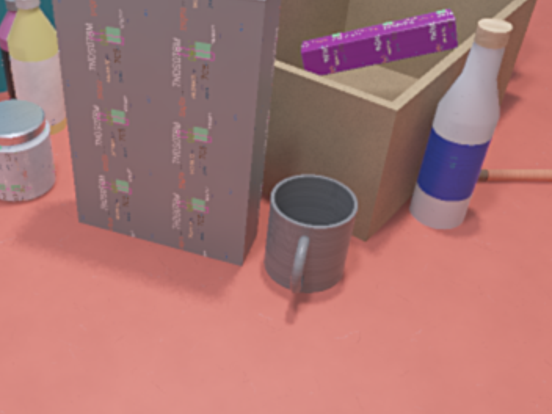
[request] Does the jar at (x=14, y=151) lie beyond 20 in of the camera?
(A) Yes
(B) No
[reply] (A)
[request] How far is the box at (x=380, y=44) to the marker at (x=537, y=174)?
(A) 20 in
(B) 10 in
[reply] (B)
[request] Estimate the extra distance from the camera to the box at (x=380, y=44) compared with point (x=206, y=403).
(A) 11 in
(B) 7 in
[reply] (A)
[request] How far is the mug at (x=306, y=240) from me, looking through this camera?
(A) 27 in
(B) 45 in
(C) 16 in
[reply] (A)
